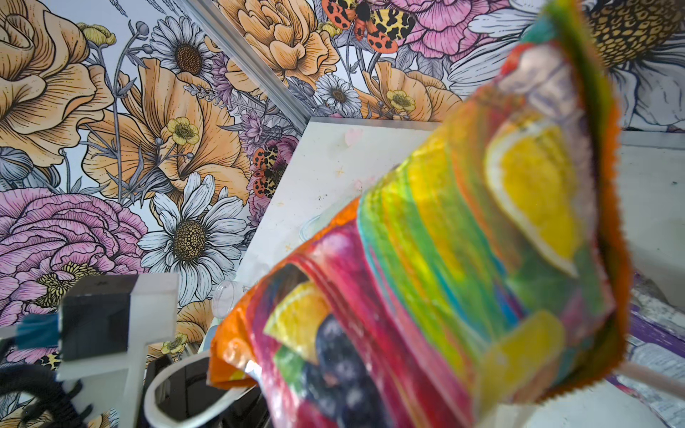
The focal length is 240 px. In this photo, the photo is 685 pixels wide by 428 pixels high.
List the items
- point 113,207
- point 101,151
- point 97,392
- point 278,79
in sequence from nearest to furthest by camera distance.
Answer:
point 97,392
point 101,151
point 113,207
point 278,79

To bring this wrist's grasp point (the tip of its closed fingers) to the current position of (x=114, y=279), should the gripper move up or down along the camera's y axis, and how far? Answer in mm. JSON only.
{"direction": "up", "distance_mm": 24}

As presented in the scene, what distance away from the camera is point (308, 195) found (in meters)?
0.622

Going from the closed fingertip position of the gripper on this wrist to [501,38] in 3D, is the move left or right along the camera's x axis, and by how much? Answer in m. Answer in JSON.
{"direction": "right", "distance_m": 0.211}

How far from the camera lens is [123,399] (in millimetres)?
129

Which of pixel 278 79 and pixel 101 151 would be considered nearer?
pixel 101 151

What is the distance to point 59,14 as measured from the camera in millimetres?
391

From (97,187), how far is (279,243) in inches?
14.87

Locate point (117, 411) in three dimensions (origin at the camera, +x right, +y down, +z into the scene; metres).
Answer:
(-0.119, 0.094, 0.130)

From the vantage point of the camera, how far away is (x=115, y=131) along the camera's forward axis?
47.4cm

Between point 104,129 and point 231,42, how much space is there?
1.053ft

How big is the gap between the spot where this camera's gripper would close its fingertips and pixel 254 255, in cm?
61.4

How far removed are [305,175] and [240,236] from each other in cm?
27.4

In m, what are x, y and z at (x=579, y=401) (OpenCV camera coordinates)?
(0.276, 0.183, 0.270)

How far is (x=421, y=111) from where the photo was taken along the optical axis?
19.59 inches

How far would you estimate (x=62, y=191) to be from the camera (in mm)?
446

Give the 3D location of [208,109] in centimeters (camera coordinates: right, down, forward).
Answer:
(-30.7, -26.6, 57.9)

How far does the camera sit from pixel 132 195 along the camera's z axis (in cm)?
52.1

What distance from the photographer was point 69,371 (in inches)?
4.38

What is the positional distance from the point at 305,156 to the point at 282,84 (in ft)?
0.625

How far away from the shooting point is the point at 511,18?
0.280 meters

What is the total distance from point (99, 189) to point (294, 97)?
0.500 meters

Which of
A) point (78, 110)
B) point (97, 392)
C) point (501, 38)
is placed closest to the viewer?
point (97, 392)

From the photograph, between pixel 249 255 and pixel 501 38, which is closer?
pixel 501 38

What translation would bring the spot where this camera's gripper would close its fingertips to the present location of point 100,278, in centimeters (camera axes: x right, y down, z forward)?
(-12.5, -2.5, 3.4)

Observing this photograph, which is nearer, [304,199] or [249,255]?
[304,199]

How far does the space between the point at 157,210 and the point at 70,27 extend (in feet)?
1.052
